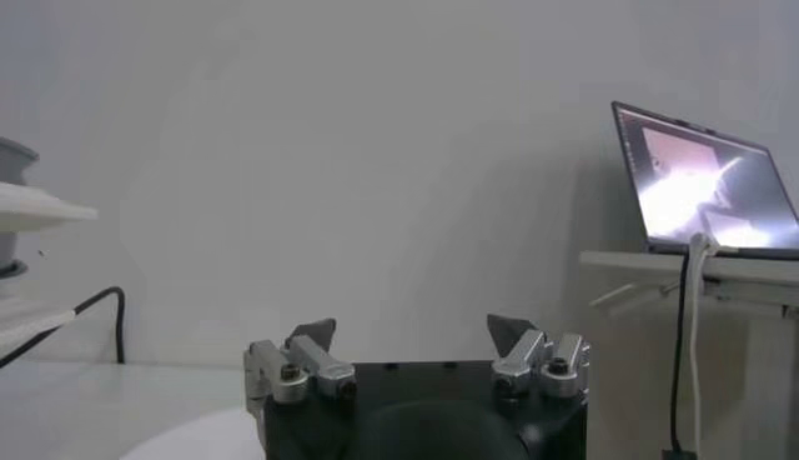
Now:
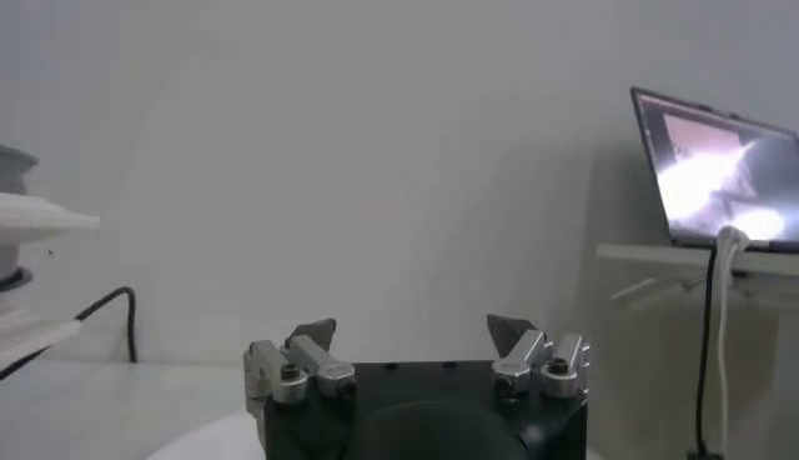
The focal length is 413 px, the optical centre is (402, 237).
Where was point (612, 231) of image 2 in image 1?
[595, 240]
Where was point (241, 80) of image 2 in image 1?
[235, 87]
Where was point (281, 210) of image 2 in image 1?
[272, 214]
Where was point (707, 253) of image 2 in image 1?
[680, 258]
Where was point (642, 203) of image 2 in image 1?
[623, 213]
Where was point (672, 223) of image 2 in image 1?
[651, 231]
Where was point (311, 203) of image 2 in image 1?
[302, 208]
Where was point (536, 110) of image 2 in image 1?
[521, 122]
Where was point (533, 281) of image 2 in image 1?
[518, 288]
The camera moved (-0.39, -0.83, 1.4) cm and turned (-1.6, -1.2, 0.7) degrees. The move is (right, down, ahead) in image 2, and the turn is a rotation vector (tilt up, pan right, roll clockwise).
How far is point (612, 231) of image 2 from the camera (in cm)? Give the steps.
Same point in image 1: (595, 240)
Lens distortion: small
With the camera's turn undone = (595, 240) rotated by (1.6, 1.2, -0.7) degrees = (606, 226)
Shift in x = 606 − 612 = -6 px, too small to triangulate
Depth ≈ 68.2 cm
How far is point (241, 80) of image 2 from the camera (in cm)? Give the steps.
Same point in image 1: (235, 87)
Lens distortion: small
With the camera's turn undone = (235, 87) rotated by (1.6, 1.2, -0.7) degrees = (241, 77)
Shift in y = 77 − 80 = -3 px, too small to triangulate
Depth ≈ 53.1 cm
